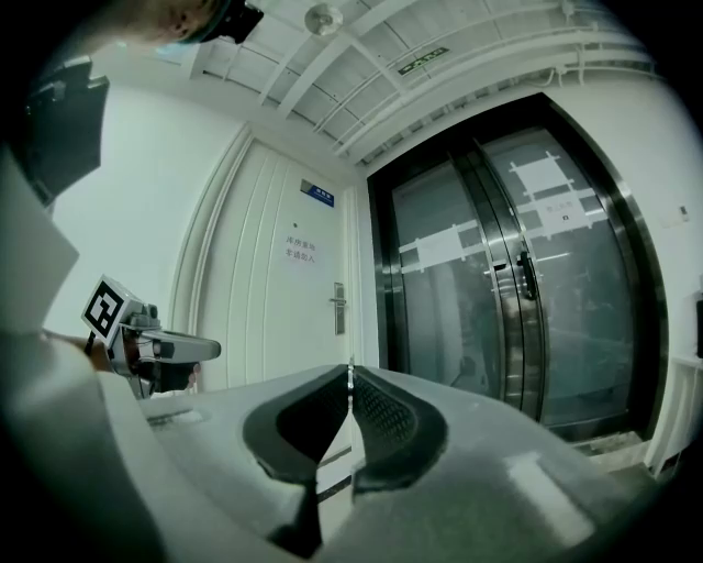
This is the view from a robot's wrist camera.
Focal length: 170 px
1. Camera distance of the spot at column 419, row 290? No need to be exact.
44 inches.
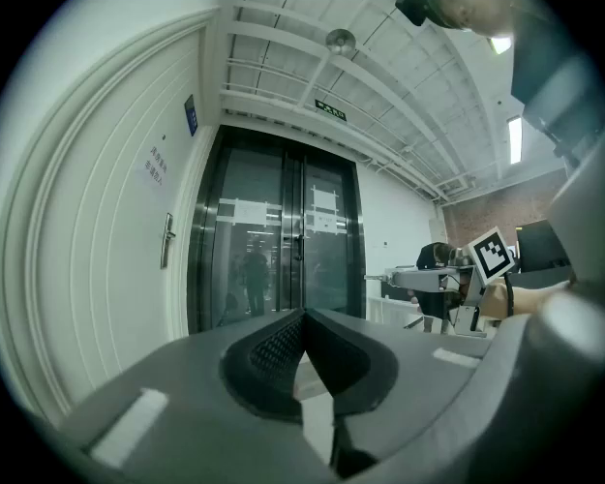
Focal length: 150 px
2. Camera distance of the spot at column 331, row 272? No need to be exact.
60 inches.
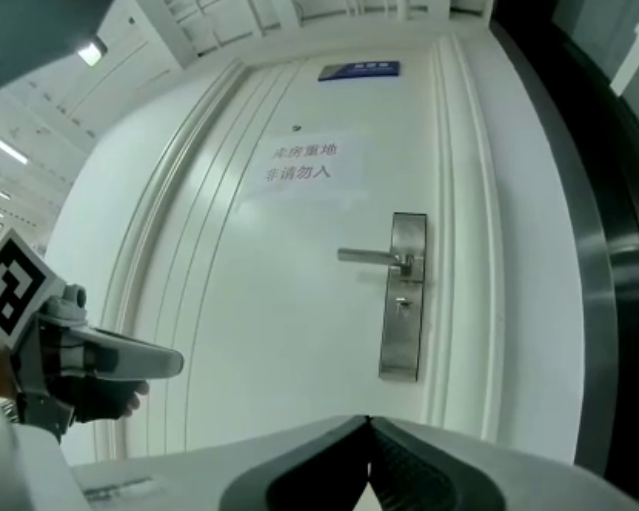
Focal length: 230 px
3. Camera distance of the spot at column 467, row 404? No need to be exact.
10 inches.
